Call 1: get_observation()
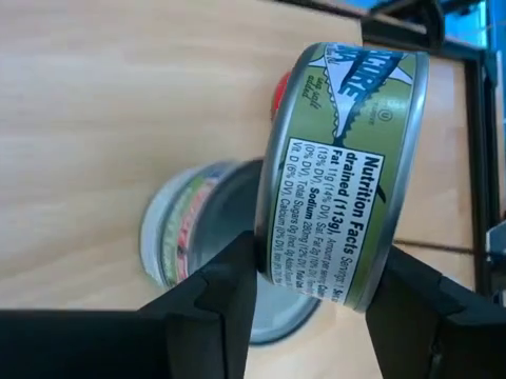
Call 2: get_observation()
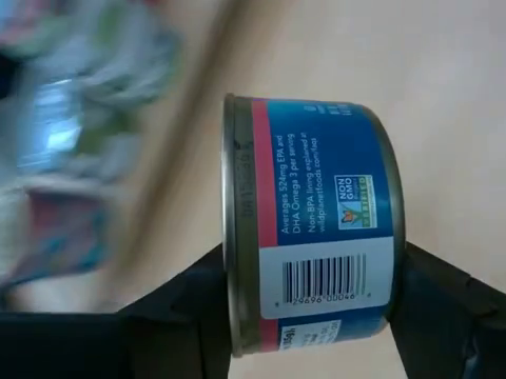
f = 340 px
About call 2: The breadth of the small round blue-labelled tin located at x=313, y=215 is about 4 cm.
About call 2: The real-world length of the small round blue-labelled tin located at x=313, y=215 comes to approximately 7 cm.
